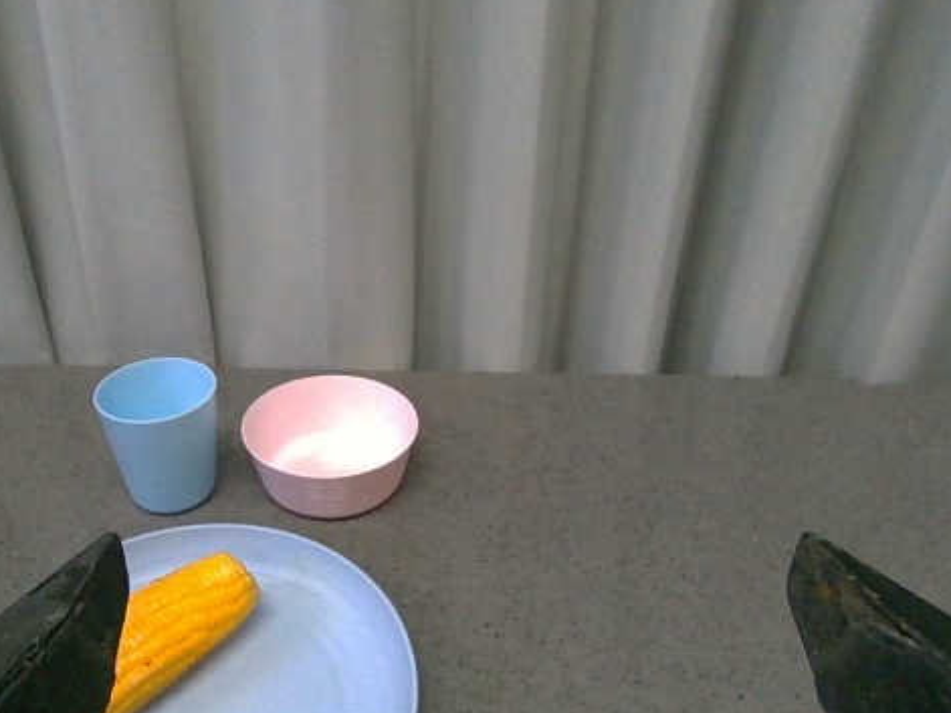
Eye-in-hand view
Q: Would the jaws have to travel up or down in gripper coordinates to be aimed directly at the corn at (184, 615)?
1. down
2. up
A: 1.
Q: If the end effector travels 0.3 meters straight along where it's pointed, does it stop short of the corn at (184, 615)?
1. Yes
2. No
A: 2.
